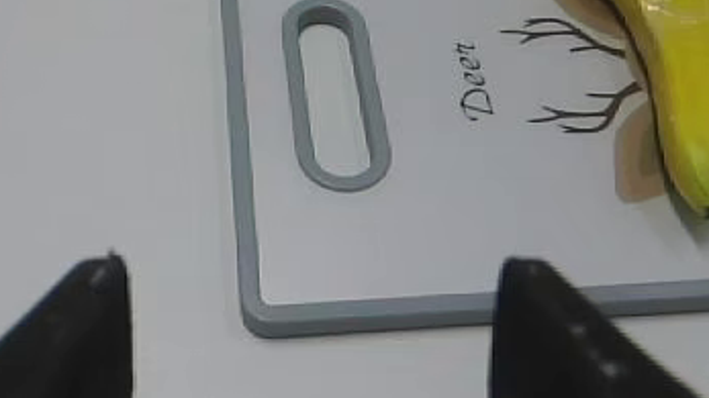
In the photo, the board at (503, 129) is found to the right of the gripper.
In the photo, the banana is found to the right of the gripper.
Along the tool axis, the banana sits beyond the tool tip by 13 inches.
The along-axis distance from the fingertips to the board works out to 12 inches.
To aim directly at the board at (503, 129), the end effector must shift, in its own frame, down.
